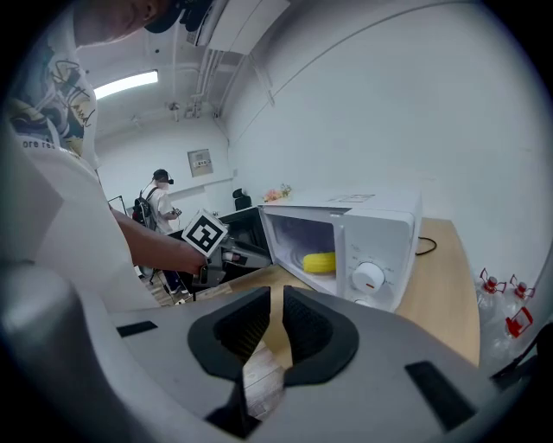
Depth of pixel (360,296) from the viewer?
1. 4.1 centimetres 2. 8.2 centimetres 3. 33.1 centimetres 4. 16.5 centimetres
4

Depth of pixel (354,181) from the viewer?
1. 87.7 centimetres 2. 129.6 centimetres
1

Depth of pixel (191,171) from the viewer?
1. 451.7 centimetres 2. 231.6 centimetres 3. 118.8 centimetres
2

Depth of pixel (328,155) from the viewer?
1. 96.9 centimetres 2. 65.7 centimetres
1

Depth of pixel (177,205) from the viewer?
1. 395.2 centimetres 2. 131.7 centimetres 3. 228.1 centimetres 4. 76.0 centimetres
3

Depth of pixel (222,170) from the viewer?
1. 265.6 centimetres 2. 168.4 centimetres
1

